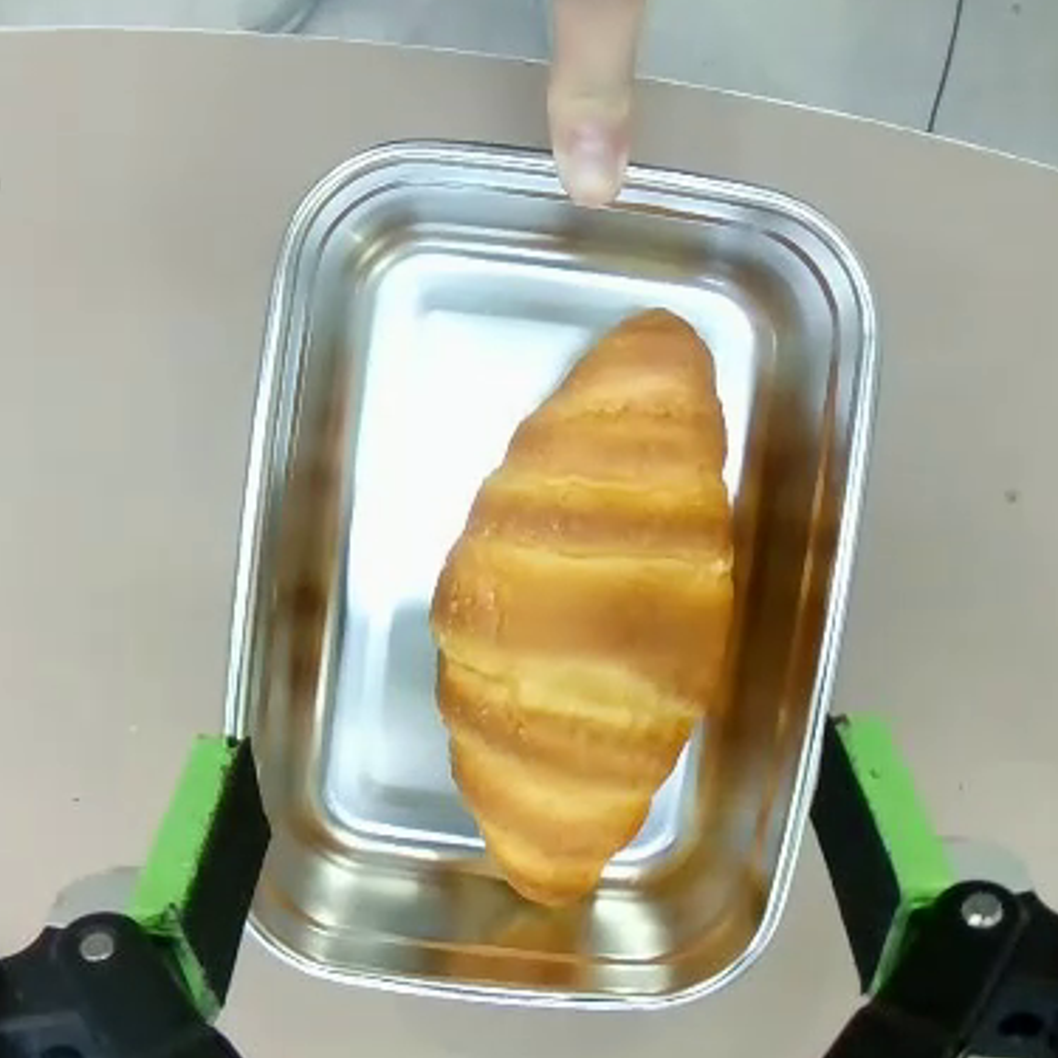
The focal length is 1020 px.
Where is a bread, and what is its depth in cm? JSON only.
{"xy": [591, 599], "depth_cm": 21.7}
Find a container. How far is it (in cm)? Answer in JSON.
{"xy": [303, 314], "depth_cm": 21.1}
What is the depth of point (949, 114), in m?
1.135
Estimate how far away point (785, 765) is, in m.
0.218
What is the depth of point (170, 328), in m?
0.259
